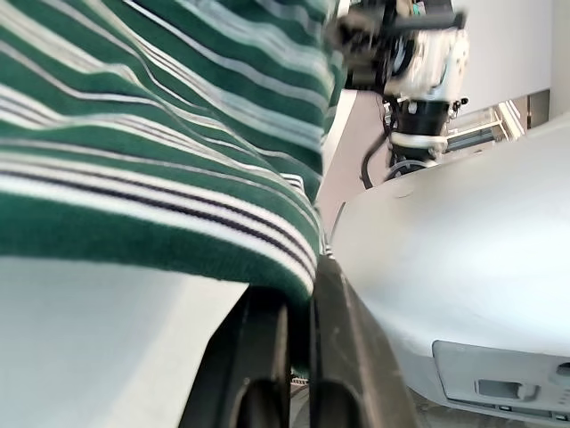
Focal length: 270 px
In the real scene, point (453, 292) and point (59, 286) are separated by 20 centimeters, point to point.
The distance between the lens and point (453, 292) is 16 centimeters.
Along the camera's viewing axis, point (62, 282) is 12 centimeters out.
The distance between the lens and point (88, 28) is 10 centimeters.
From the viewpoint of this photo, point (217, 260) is 6 centimeters away.
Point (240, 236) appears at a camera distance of 6 centimeters.
